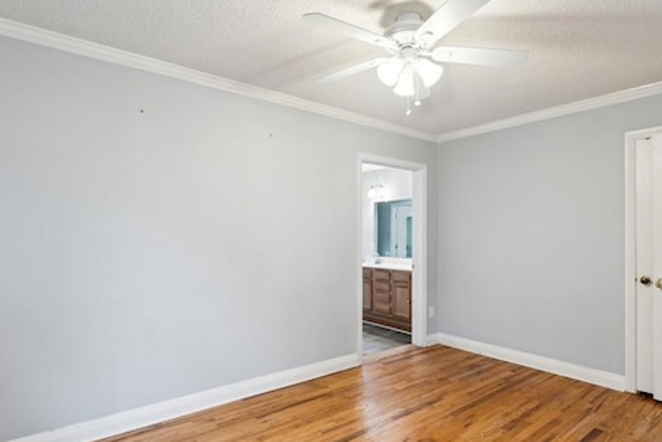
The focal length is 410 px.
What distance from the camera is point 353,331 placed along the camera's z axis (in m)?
3.92

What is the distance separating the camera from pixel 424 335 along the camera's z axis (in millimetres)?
4537

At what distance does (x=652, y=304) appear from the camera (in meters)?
3.00

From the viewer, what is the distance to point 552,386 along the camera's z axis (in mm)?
3275

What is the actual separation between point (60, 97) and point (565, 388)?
166 inches

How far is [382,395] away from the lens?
3184 mm

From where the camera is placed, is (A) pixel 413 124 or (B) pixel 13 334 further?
(A) pixel 413 124

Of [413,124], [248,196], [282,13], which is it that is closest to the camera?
[282,13]

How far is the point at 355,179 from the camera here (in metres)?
3.95

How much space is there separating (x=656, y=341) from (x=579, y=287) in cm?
68

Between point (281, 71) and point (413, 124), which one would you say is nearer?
point (281, 71)

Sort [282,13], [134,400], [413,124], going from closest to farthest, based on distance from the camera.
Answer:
[282,13], [134,400], [413,124]

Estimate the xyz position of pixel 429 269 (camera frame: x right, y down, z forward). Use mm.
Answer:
(1143, 563, 4614)

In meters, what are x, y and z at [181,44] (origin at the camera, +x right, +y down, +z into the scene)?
(-0.92, -1.09, 2.61)

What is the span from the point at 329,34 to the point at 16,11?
165 cm

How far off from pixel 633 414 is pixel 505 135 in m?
2.63

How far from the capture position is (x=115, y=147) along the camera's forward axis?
273 centimetres

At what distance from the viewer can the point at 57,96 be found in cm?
255

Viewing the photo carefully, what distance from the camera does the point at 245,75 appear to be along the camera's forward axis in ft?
10.1

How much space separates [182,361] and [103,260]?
89 cm

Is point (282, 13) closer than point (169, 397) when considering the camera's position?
Yes

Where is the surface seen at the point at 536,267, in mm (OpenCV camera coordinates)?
(1976, 453, 3782)

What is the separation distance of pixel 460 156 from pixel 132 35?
332 cm
